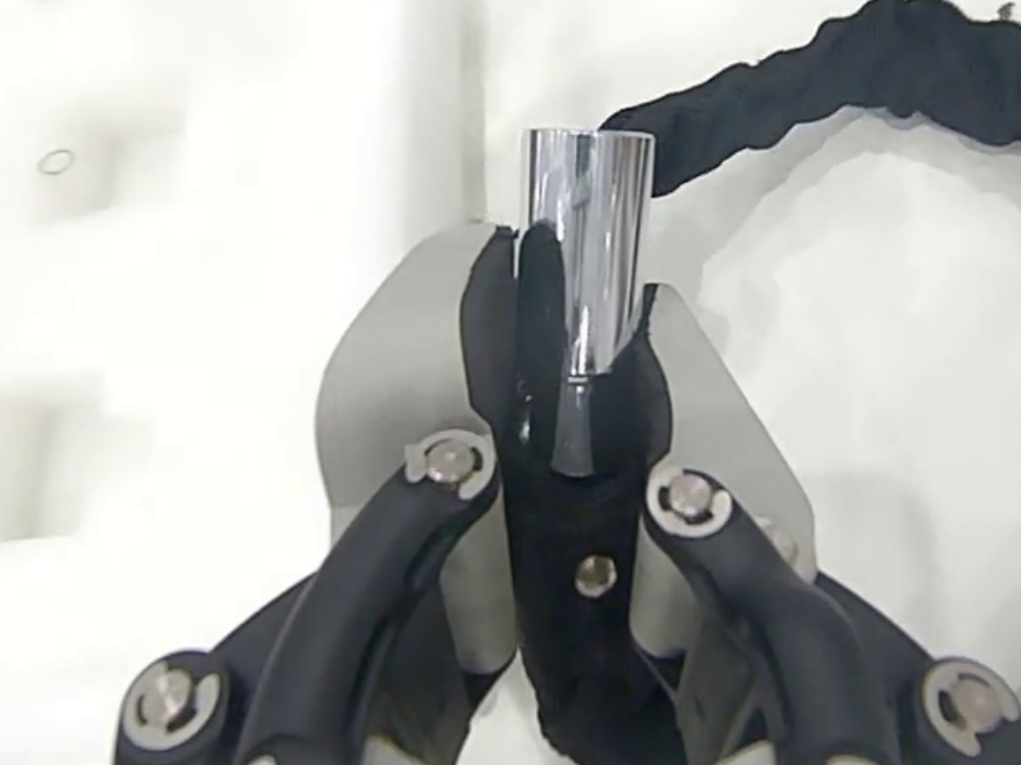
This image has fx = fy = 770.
Check the length of the cylinder at x=588, y=182.
The real-world length of the cylinder at x=588, y=182 comes to approximately 48 millimeters.

How wide is the cylinder at x=588, y=182 where the fingers would close on it?
The real-world width of the cylinder at x=588, y=182 is close to 17 millimeters.

